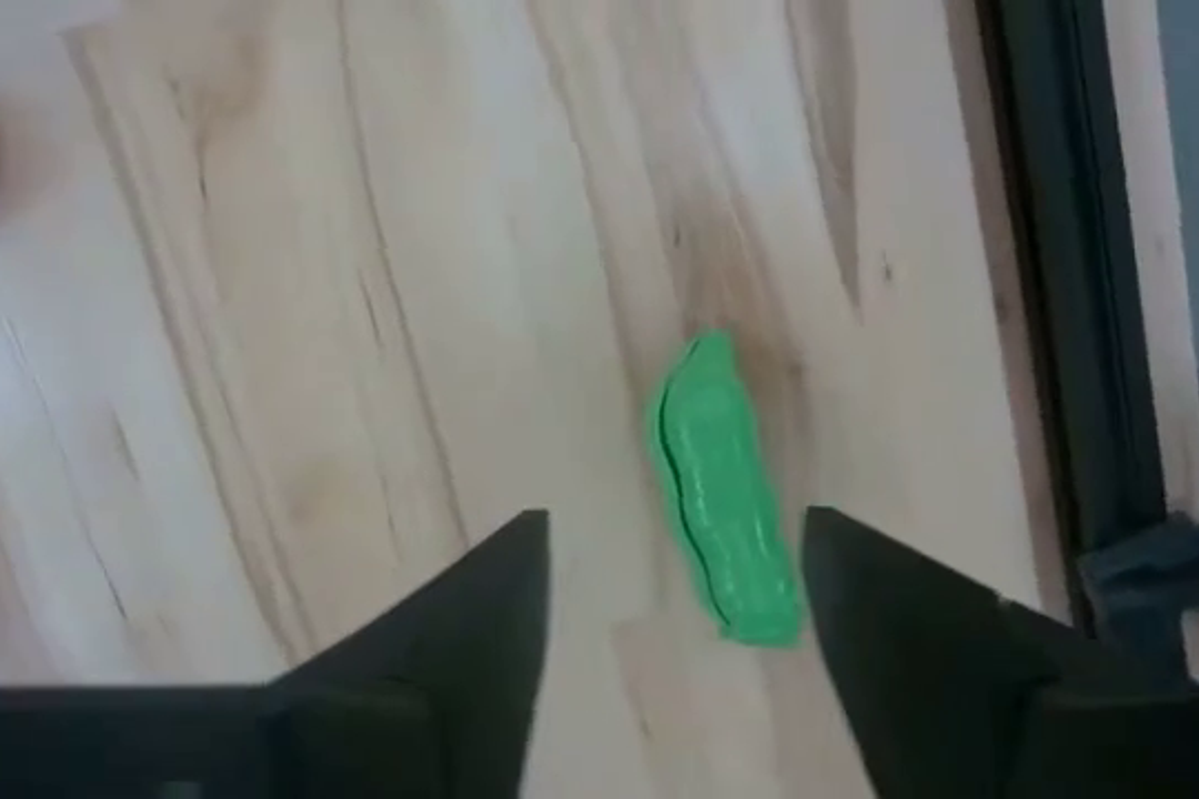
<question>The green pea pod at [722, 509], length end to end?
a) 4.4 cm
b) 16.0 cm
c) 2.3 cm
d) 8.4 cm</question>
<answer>d</answer>
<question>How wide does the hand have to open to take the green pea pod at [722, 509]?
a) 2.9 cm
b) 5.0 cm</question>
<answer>a</answer>
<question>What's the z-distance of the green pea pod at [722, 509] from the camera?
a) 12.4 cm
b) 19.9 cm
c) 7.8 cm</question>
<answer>b</answer>
